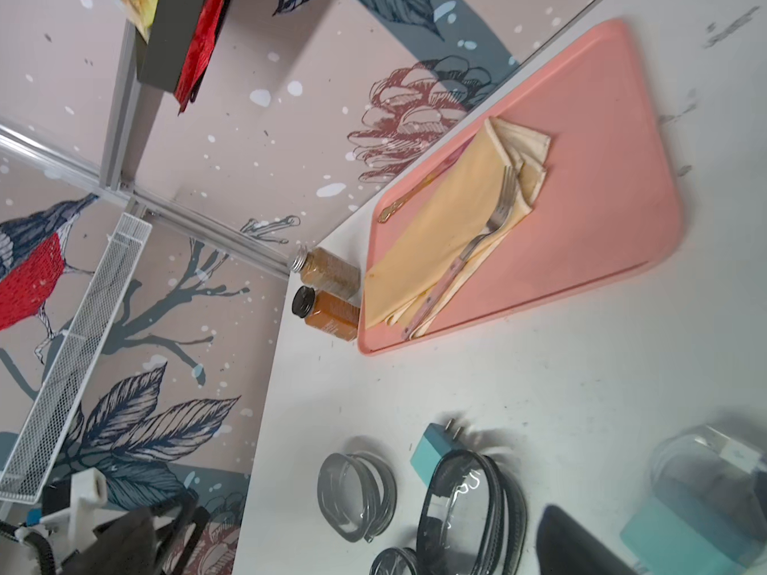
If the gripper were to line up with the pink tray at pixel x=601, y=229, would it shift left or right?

right

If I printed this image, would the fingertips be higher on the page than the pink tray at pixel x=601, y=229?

no

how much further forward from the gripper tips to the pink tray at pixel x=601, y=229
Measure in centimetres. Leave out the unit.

25.7

